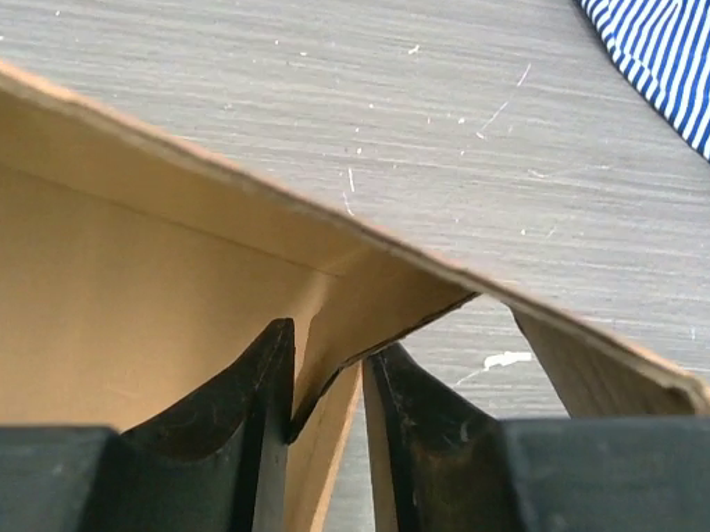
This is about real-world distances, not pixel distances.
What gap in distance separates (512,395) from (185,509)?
0.298 metres

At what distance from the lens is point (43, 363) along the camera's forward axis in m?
0.272

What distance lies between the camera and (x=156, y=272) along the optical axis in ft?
0.992

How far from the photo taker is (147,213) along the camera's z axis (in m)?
0.313

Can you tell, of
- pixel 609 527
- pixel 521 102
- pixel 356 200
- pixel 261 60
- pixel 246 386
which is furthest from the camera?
pixel 521 102

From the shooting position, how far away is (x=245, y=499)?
0.071 meters

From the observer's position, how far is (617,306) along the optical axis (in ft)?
1.202

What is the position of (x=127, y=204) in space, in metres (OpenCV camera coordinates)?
(-0.132, -0.036, 0.311)

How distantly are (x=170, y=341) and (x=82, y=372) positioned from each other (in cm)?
4.6

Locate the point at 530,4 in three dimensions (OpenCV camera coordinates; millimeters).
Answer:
(152, -227, 477)

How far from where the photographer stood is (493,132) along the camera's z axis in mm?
406

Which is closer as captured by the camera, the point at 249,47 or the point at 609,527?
the point at 609,527

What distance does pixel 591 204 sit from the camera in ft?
1.305

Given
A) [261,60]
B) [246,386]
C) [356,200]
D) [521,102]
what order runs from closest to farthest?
1. [246,386]
2. [356,200]
3. [261,60]
4. [521,102]

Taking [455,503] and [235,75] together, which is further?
[235,75]

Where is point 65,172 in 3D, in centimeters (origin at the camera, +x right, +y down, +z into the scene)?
(-16.2, -5.2, 29.7)

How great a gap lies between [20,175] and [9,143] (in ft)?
0.081

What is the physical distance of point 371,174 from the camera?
367mm

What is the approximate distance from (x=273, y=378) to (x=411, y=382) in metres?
0.027

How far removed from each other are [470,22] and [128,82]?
275mm

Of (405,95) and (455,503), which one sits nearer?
(455,503)

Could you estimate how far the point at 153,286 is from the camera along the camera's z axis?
299 millimetres

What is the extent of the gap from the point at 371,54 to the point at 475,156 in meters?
0.111
